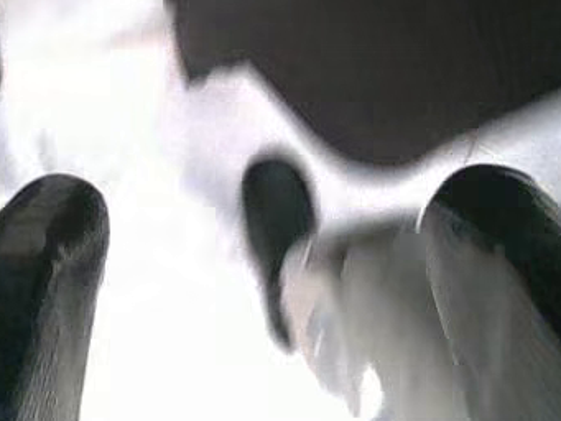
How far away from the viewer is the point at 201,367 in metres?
0.637

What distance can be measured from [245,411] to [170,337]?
0.103 m

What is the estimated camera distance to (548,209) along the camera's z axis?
0.293ft

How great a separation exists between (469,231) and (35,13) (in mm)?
572

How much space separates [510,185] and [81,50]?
0.550 metres

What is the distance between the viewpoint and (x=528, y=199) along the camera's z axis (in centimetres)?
9.1

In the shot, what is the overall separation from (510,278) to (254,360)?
0.575 metres

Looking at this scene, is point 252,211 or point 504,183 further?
point 252,211

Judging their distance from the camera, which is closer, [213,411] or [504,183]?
[504,183]

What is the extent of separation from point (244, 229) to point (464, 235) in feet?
1.732

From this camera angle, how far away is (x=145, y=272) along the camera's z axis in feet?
2.023

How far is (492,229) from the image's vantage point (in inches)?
3.42

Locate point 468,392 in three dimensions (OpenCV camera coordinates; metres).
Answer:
(0.025, 0.025, 0.094)

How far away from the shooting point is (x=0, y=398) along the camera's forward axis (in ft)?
0.187

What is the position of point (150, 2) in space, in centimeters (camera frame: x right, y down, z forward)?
(-11.8, -18.8, 58.5)

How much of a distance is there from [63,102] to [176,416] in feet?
1.041

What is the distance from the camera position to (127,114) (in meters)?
0.595

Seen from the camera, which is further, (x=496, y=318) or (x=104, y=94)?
(x=104, y=94)

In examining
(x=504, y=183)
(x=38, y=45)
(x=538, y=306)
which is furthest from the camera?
(x=38, y=45)

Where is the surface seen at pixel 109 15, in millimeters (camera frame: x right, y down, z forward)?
(-155, -177, 582)

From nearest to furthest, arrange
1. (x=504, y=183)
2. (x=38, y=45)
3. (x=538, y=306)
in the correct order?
(x=538, y=306) < (x=504, y=183) < (x=38, y=45)

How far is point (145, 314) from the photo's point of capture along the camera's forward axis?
62.2cm

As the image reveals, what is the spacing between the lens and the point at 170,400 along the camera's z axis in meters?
0.641
